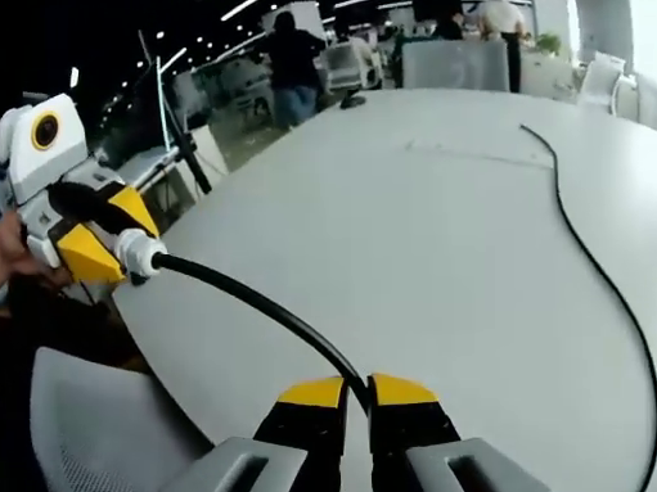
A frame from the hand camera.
<question>Estimate the distance between the camera and the spot at pixel (302, 366). [centimetres] Just the number.</question>
<answer>24.7</answer>
<question>Estimate the distance between the camera and the spot at pixel (385, 338). [centimetres] Just the number.</question>
<answer>24.4</answer>
<question>Estimate the distance between the camera and the spot at pixel (253, 94). [centimetres] Just the number.</question>
<answer>399.0</answer>
<question>Estimate the distance between the camera and the spot at pixel (370, 192). [centimetres] Just the number.</question>
<answer>43.6</answer>
<question>Estimate the distance between the camera and the spot at pixel (324, 91). [centimetres] Just the number.</question>
<answer>276.4</answer>
